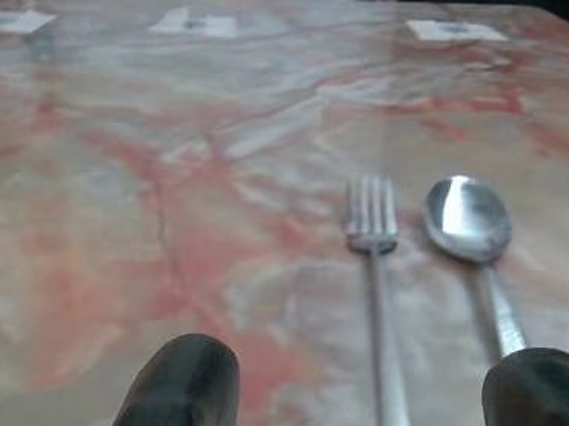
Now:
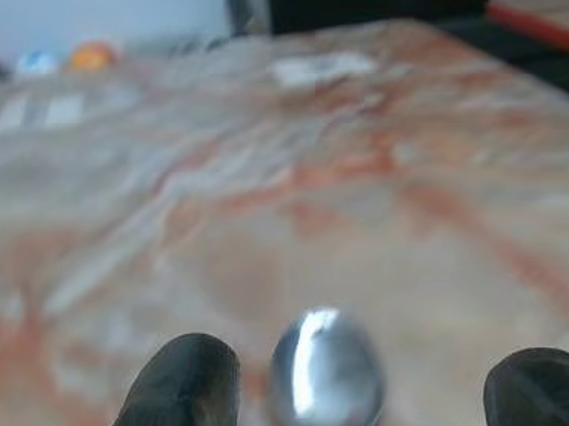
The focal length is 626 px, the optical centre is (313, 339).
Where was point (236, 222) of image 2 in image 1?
[382, 123]
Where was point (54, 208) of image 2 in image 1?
[224, 90]
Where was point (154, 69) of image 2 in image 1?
[299, 9]
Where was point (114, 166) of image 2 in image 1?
[272, 71]
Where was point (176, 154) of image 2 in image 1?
[325, 71]
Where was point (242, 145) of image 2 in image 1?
[384, 74]
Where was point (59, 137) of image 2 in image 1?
[219, 44]
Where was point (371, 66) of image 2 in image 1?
[500, 37]
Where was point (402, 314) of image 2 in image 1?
[522, 200]
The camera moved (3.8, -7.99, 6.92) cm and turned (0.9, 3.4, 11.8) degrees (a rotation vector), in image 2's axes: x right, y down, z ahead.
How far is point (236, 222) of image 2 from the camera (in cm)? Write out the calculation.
Same point in image 1: (382, 123)
Lens distortion: small
Without the rotation = (382, 123) rotated by (-0.9, -3.4, -11.8) degrees = (300, 129)
Disparity in y = 129 - 222 = -93 px
Pixels from centre = 129 - 339 = -210 px
Depth = (focal length * move down - pixels from centre * move ahead) / disparity = (626 * (-7.99) - (-210) * 6.92) / (-93) = (-5001.74 - (-1453.2)) / (-93) = -3548.54 / (-93) = 38.2 cm
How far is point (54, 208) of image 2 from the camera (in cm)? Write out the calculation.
Same point in image 1: (224, 90)
Lens distortion: small
Without the rotation = (224, 90) rotated by (-0.9, -3.4, -11.8) degrees = (138, 126)
Disparity in x = 138 - 54 = 84 px
Pixels from centre = 138 - 313 = -175 px
Depth = (focal length * move right - pixels from centre * move ahead) / disparity = (626 * 3.8 - (-175) * 6.92) / 84 = (2378.8 - (-1211)) / 84 = 3589.8 / 84 = 42.7 cm
